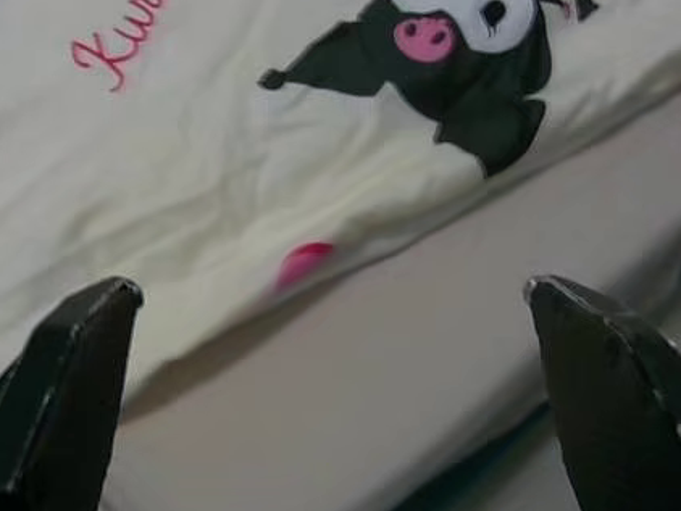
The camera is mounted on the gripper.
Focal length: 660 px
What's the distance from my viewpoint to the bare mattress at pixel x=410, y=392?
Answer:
40.4 centimetres
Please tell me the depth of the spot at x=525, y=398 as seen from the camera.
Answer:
45.3 centimetres
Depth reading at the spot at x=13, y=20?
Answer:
43.1 centimetres
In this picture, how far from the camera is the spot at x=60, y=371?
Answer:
7.6 centimetres
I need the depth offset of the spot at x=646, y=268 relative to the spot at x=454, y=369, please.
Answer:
6.3 centimetres
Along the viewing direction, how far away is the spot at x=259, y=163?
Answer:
40.7 centimetres
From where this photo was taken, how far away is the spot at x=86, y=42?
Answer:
43.1 centimetres
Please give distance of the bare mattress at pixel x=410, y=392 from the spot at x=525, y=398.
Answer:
9.5 centimetres
